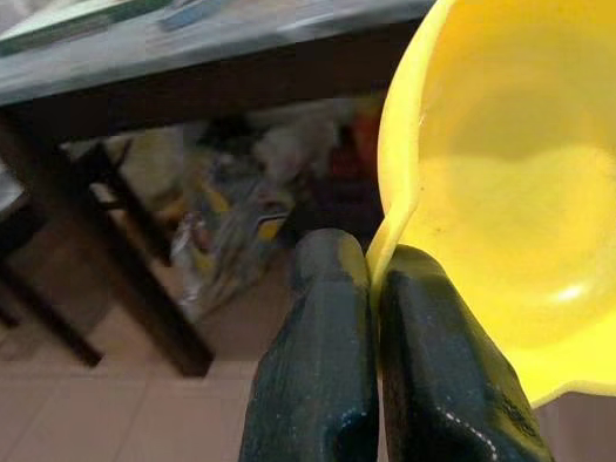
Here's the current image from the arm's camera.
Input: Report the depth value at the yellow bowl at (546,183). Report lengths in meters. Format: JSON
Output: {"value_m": 0.143}
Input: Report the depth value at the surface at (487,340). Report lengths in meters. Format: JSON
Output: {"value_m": 0.066}
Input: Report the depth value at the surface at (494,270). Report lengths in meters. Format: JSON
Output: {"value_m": 0.139}
